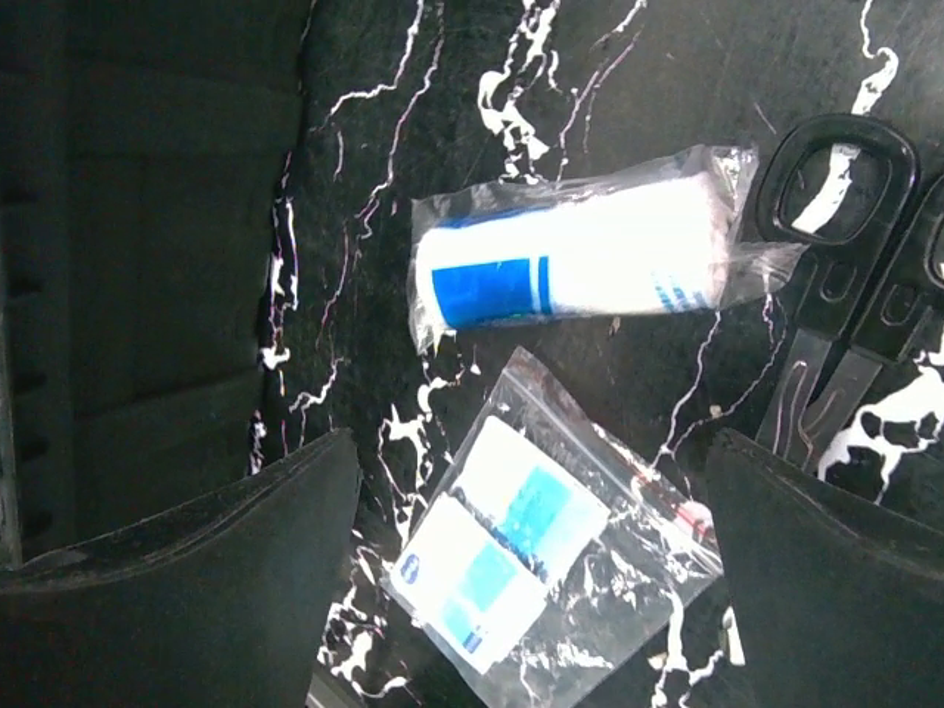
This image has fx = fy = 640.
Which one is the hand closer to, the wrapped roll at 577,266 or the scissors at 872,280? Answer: the wrapped roll
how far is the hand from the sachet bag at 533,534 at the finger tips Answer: 75 millimetres
